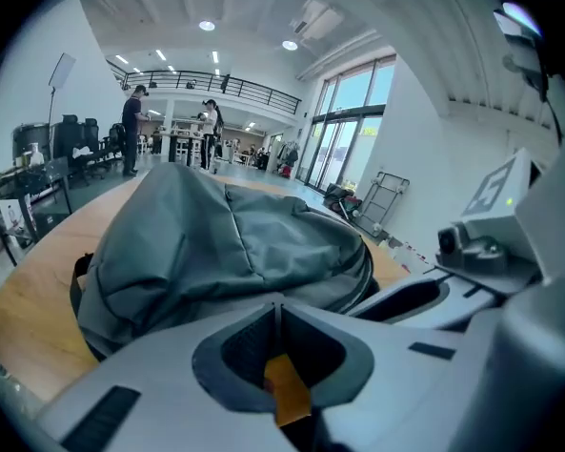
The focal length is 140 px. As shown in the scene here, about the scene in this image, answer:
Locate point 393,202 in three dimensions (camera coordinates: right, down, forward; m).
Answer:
(1.842, -0.402, 2.038)

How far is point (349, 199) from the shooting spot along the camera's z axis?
2.643 m

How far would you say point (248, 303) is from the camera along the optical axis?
0.137 meters

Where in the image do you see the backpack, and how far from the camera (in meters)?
(224, 243), 0.183 meters

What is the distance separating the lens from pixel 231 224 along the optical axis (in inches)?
8.39

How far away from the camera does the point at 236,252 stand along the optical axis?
0.178m

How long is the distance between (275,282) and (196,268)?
0.092m

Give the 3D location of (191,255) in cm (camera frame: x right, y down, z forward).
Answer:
(-10.7, 3.4, 15.0)

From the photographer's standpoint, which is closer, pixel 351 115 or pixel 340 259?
pixel 340 259

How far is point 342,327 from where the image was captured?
63 millimetres

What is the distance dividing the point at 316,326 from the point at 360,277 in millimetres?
183

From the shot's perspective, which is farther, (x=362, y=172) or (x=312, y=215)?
(x=362, y=172)

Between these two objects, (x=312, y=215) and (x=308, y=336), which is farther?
(x=312, y=215)

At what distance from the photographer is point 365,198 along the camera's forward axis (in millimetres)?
2523

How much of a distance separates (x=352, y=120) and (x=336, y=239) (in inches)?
177.52

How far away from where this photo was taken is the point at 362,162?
2.954 m

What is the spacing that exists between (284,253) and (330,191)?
3350 mm

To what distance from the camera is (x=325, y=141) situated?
13.566 ft
